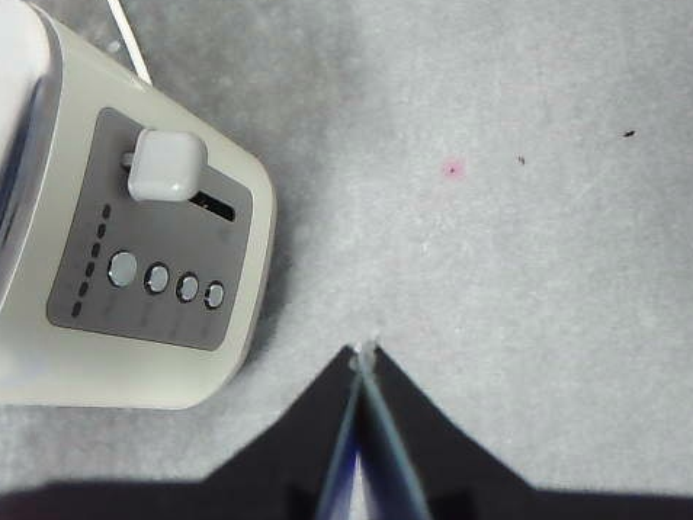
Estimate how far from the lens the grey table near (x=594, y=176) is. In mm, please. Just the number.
318

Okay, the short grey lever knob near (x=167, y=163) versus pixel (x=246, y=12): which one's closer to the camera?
short grey lever knob near (x=167, y=163)

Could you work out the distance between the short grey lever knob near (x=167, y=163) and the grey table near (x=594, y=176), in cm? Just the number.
20.3

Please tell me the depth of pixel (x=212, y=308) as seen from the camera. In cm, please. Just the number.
31.5

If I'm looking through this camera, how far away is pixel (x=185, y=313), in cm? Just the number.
29.7

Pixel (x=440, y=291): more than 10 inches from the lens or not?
Yes.

